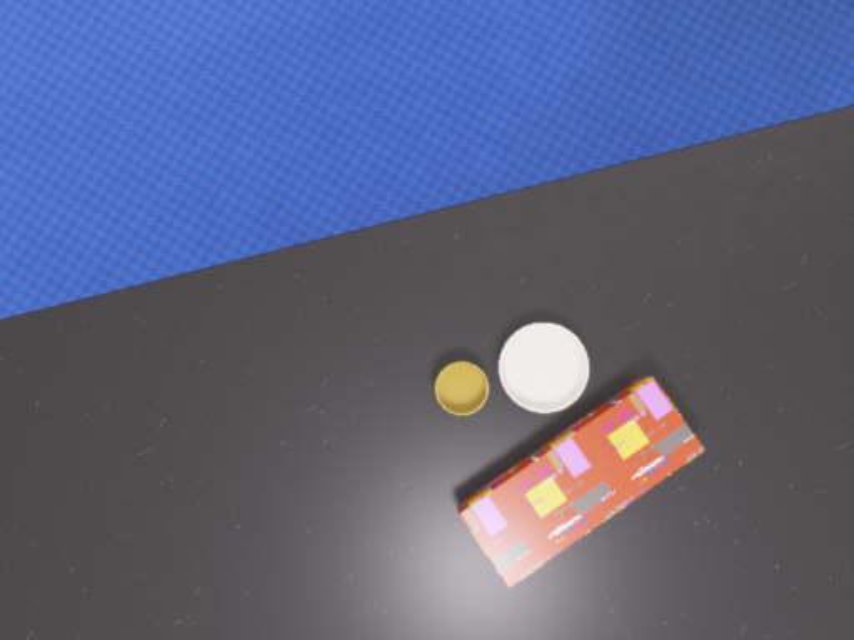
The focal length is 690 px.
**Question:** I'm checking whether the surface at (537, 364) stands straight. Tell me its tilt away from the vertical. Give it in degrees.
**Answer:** 90

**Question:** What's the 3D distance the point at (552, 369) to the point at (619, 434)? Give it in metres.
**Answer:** 0.09

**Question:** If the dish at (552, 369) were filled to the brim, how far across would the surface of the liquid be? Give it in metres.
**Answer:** 0.09

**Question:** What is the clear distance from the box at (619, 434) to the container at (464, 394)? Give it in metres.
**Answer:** 0.07

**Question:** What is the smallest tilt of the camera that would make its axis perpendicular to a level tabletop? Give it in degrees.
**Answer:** 5

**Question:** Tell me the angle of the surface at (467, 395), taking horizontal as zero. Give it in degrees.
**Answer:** 0

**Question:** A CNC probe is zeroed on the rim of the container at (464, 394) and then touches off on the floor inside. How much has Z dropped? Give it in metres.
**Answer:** 0.02

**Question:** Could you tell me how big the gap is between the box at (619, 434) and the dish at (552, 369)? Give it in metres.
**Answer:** 0.02

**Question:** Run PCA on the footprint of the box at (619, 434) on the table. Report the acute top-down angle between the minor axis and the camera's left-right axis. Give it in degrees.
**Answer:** 57

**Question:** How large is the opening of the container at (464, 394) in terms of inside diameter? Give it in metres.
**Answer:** 0.05

